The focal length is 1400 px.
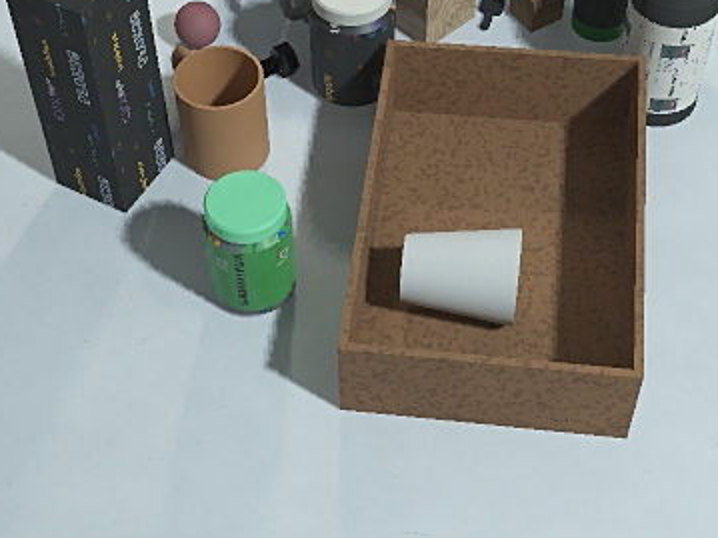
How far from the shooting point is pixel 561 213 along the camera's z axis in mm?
1096

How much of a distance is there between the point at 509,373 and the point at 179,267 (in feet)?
0.940

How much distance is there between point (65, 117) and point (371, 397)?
0.315 metres

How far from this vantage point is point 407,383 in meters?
0.952

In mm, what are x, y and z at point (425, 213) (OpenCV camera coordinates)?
(51, -43, 1098)

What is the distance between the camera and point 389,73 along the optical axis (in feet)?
3.582

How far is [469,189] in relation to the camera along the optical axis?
3.651 feet

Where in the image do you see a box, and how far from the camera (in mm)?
(93, 65), 981 mm

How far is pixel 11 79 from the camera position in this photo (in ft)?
3.946

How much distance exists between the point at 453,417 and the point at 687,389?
16.8cm

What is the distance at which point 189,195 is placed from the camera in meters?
1.117

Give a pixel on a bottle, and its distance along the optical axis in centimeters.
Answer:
(675, 17), 106.5 centimeters

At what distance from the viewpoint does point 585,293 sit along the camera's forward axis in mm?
1047

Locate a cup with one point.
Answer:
[463, 273]

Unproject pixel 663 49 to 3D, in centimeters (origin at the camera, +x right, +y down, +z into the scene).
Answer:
(23.1, -16.7, 109.1)

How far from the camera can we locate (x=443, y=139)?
3.762ft
